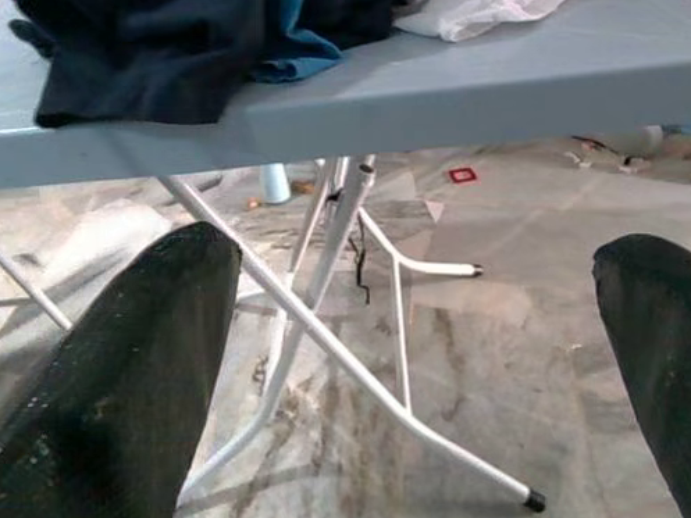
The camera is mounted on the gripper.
What is the distance between the camera and the point at (270, 25)?
13.9 inches
From where this photo was taken, how far away is the point at (554, 489)?
34.7 inches
What's farther from the viewpoint: the point at (659, 368) or the point at (289, 418)?
the point at (289, 418)
